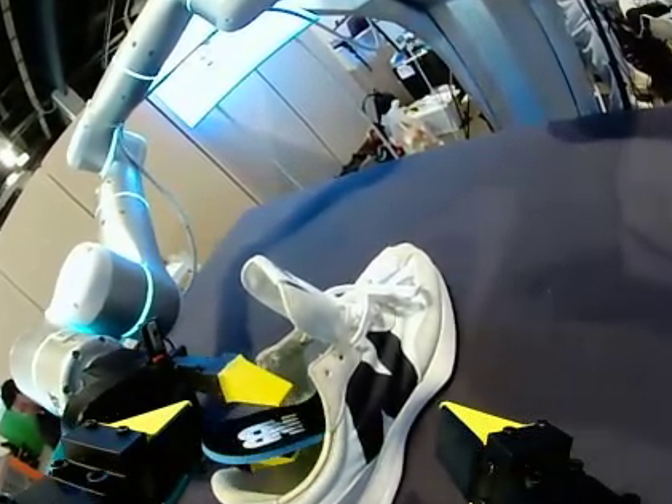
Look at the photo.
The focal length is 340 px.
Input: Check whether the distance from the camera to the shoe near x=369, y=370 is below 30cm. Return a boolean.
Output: True
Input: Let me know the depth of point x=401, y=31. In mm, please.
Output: Around 2332mm.
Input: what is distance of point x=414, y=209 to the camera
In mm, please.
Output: It's about 466mm away.
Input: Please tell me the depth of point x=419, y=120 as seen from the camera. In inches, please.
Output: Looks like 88.9in.
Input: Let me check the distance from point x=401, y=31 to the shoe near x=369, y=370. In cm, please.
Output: Looks like 291.0cm.
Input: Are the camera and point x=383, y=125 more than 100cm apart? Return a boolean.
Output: True
